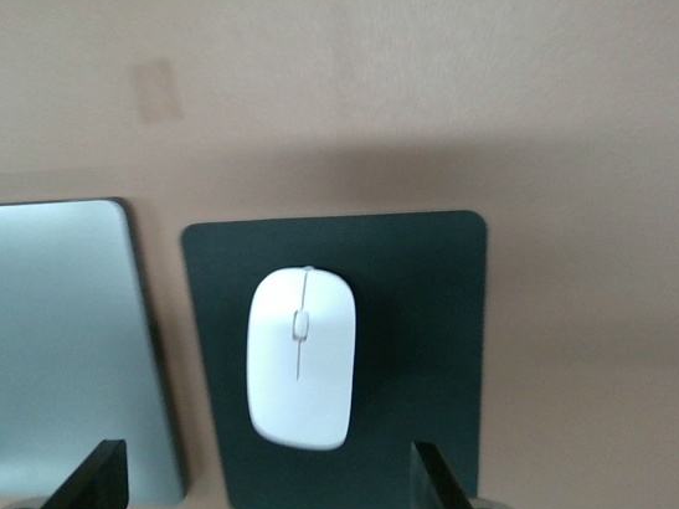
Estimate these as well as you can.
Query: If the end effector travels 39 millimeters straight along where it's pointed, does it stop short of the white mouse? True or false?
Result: True
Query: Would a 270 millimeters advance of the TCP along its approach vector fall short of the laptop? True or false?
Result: False
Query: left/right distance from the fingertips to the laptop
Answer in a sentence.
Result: I need to move sideways to line up with the laptop, and the move is 160 millimeters to the left.
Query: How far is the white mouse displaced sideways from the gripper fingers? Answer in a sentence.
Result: Centering the tool tip on the white mouse calls for a sideways translation of 10 millimeters to the right.
